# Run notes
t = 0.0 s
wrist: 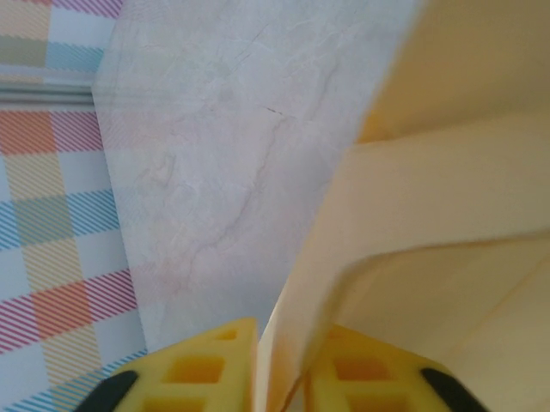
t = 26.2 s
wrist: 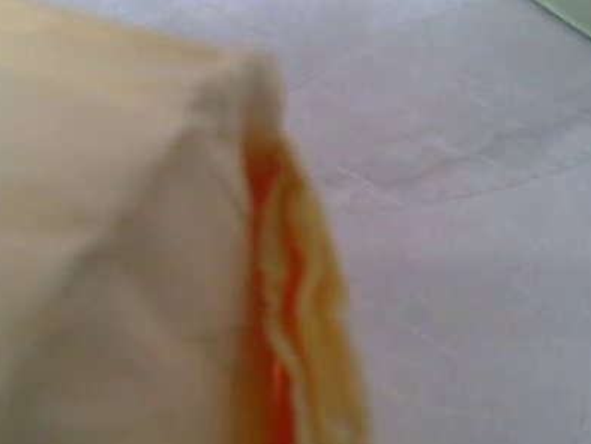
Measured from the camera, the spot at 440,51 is 21.6 cm away.
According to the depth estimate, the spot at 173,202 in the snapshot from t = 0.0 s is 43.7 cm from the camera.
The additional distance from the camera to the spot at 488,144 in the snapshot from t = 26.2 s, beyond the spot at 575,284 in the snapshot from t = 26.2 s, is 2.6 cm.
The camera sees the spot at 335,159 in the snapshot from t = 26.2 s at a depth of 20.8 cm.
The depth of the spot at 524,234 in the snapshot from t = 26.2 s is 17.8 cm.
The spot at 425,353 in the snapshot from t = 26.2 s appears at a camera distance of 17.0 cm.
